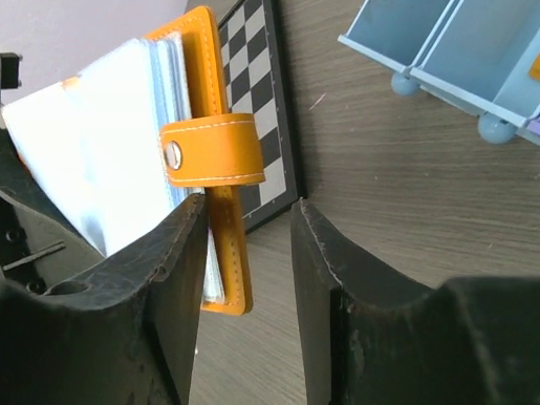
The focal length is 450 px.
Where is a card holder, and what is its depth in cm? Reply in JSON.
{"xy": [213, 161], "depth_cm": 13.7}
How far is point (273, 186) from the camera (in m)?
0.42
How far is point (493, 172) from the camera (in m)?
0.28
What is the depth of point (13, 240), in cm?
24.1
